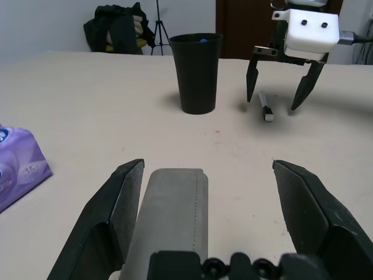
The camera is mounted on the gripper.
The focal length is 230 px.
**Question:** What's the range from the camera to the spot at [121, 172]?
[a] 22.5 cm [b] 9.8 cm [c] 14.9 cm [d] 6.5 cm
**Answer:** b

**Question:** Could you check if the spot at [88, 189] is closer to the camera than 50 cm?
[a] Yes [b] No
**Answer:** a

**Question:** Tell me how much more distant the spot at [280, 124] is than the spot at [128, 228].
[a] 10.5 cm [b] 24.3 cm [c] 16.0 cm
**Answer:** b

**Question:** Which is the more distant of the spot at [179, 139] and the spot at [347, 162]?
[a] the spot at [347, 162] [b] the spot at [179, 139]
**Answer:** b

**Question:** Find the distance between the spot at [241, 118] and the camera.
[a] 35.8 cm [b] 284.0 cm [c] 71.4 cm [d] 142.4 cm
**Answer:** a

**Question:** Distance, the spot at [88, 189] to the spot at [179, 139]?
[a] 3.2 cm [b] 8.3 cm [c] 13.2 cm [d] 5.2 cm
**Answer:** c

